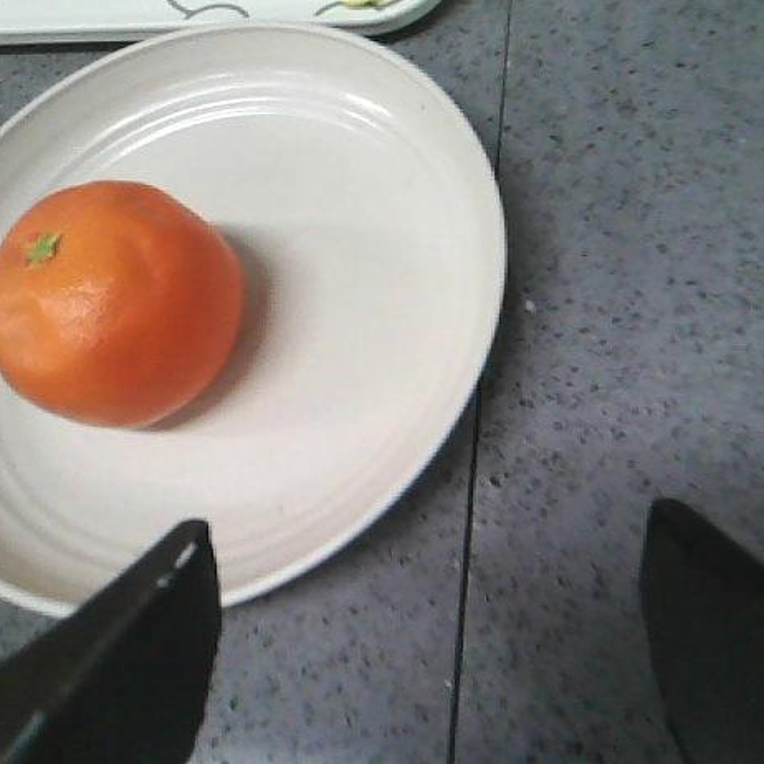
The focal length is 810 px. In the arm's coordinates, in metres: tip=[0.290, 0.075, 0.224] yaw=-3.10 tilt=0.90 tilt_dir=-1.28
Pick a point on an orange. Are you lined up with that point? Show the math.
Orange: pixel (108, 301)
Where the gripper would land if it went straight down: (555, 659)
Gap right in the image ≈ -0.097 m
Gap up in the image ≈ 0.085 m
Image right, in the arm's axes = (cos(yaw), sin(yaw)) = (cos(-3.10), sin(-3.10)) = (-0.999, -0.042)
Image up, in the arm's axes = (-sin(yaw), cos(yaw)) = (0.042, -0.999)
Move = gap right · image right + gap up · image up = -0.097 · (-0.999, -0.042) + 0.085 · (0.042, -0.999) = (0.100, -0.081) m
Goal = tip + move = (0.290, 0.075) + (0.100, -0.081) = (0.390, -0.006) m
Length of the move = √(0.100² + (-0.081)²) = 0.129 m
Lined up (within 0.02 m)? 0.129 ≥ 0.02, so no
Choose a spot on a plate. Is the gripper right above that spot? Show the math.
Plate: pixel (348, 267)
Where the gripper would land if it went straight down: (555, 659)
Gap right in the image ≈ -0.054 m
Gap up in the image ≈ 0.122 m
Image right, in the arm's axes = (cos(yaw), sin(yaw)) = (cos(-3.10), sin(-3.10)) = (-0.999, -0.042)
Image up, in the arm's axes = (-sin(yaw), cos(yaw)) = (0.042, -0.999)
Move = gap right · image right + gap up · image up = -0.054 · (-0.999, -0.042) + 0.122 · (0.042, -0.999) = (0.059, -0.120) m
Goal = tip + move = (0.290, 0.075) + (0.059, -0.120) = (0.349, -0.045) m
Length of the move = √(0.059² + (-0.120)²) = 0.134 m
Lined up (within 0.02 m)? 0.134 ≥ 0.02, so no
